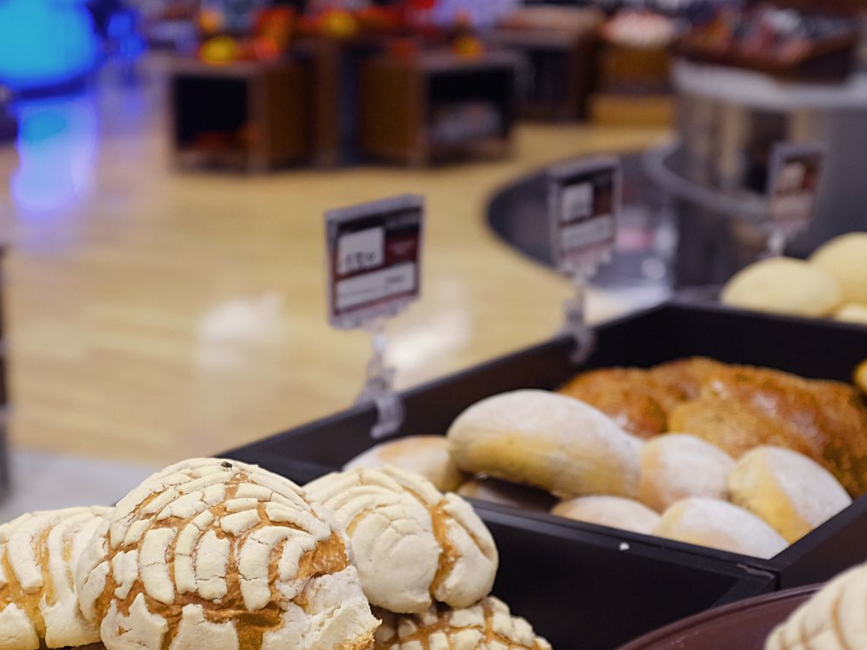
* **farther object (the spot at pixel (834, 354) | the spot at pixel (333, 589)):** the spot at pixel (834, 354)
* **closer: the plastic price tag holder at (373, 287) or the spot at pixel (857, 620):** the spot at pixel (857, 620)
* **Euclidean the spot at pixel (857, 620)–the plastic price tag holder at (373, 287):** 23.4 inches
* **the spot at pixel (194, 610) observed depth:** 30.5 inches
